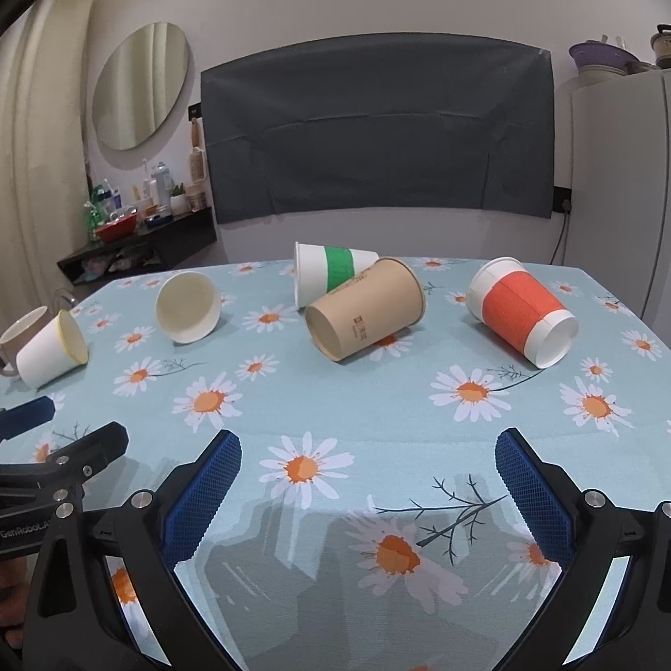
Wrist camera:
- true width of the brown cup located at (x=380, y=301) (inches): 2.2
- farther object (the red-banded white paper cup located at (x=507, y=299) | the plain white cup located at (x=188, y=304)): plain white cup
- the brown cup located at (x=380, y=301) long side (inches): 4.0
